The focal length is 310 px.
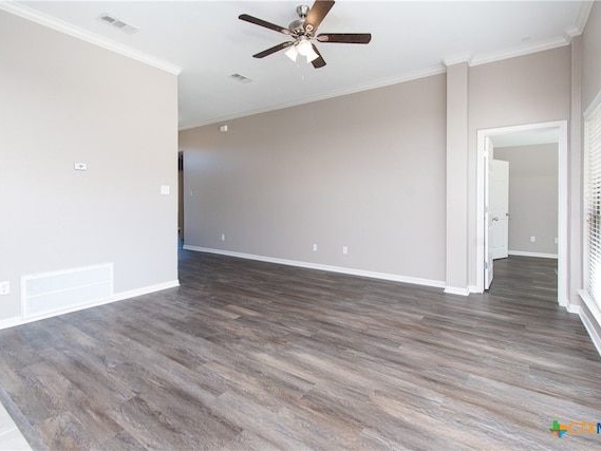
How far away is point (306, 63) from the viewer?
13.5ft

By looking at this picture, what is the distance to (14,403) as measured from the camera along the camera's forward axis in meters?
1.82

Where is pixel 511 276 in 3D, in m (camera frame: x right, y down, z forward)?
(3.35, 0.80, 4.99)

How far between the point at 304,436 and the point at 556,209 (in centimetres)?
754

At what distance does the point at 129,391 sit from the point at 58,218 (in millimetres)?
2235

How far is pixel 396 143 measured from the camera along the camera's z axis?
15.1ft

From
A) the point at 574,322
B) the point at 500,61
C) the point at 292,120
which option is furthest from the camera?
the point at 292,120

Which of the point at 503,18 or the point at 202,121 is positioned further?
the point at 202,121

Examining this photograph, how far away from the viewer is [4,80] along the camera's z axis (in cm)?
287

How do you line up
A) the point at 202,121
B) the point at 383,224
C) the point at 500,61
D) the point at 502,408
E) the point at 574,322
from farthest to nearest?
the point at 202,121
the point at 383,224
the point at 500,61
the point at 574,322
the point at 502,408

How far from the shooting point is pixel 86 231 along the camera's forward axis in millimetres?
3453

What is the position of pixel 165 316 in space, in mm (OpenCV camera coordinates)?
(-1379, 926, 3213)

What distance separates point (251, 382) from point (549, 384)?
190cm

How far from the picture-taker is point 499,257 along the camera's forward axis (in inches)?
255

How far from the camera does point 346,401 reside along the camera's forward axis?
183 centimetres

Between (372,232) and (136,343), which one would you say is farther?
(372,232)

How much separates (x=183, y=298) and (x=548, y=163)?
7.61m

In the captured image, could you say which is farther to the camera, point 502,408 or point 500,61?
point 500,61

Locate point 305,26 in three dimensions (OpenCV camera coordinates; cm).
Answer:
(5, -170, 269)

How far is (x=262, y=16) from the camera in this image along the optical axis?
3.06 m

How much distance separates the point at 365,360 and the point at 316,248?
329 cm

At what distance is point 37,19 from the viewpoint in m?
3.03

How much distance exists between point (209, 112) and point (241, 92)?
144 cm
